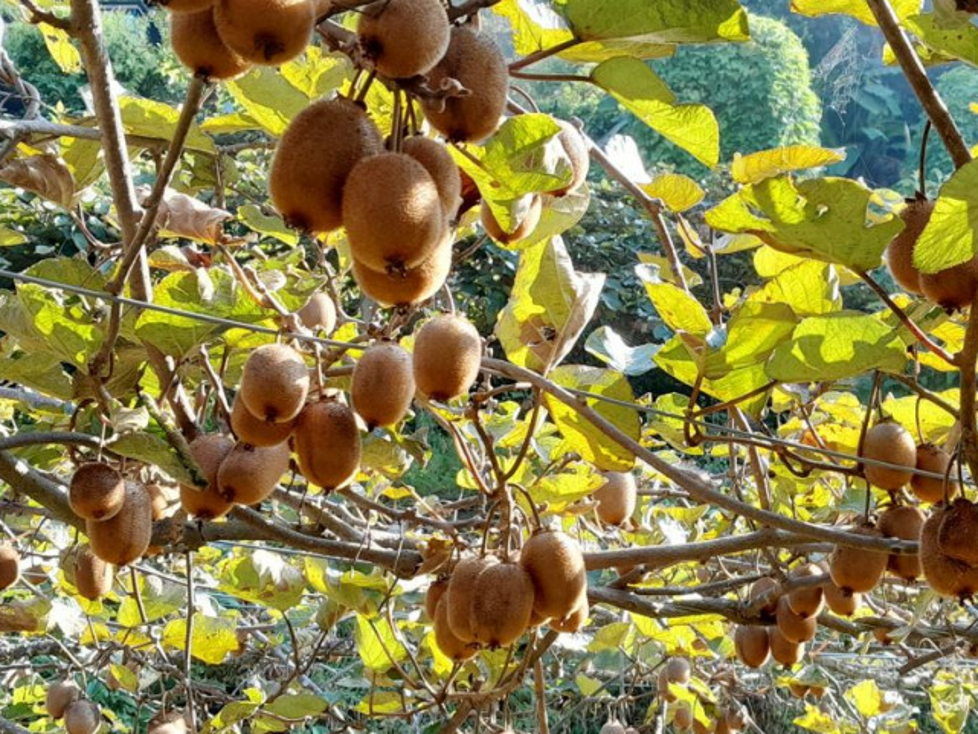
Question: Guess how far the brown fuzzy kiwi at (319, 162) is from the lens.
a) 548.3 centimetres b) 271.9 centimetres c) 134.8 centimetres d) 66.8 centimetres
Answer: d

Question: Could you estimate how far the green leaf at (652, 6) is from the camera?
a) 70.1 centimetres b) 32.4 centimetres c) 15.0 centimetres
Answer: a

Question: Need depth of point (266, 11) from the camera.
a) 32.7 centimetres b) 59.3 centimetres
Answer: b

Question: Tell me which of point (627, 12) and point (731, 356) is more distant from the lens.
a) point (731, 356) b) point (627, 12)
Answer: a

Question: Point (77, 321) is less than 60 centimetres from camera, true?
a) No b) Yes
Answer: a

